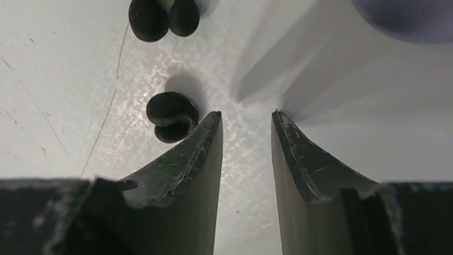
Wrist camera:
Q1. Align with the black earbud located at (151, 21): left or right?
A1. left

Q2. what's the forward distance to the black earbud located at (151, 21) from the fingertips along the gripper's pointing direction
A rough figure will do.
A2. 2 centimetres

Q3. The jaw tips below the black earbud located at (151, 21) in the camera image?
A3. yes

